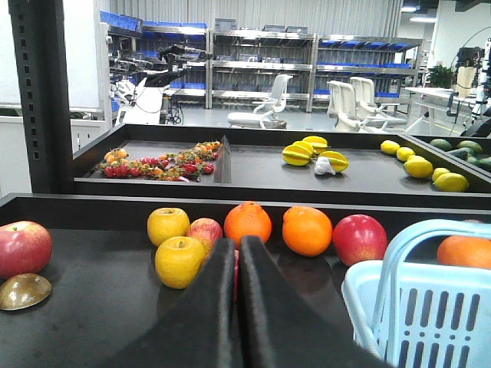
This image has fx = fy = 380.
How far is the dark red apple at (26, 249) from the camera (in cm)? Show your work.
True size ≈ 8.0 cm
Opposite edges: (26, 221), (26, 272)
Apparent size = 272 - 221 = 51 px
Depth = focal length · true size / apparent size = 380 · 8.0 / 51 = 59.6 cm
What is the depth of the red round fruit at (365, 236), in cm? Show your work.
True size ≈ 9.1 cm
Opposite edges: (334, 243), (386, 233)
Apparent size = √((386 - 334)² + (243 - 233)²) = 53 px
Depth = focal length · true size / apparent size = 380 · 9.1 / 53 = 65.2 cm
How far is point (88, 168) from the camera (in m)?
1.119
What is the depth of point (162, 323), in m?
0.073
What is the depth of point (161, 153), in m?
1.363
